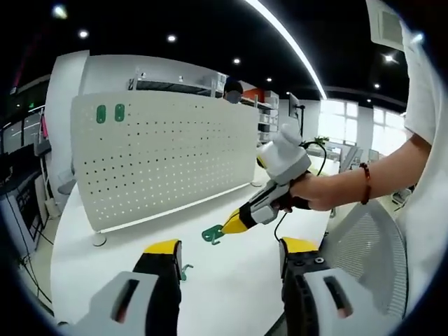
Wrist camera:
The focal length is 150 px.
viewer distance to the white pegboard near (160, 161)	391 millimeters
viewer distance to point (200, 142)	473 millimeters
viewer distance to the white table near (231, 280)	229 millimeters
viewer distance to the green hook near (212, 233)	243 millimeters
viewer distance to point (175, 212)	455 millimeters
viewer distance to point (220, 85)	2755 millimeters
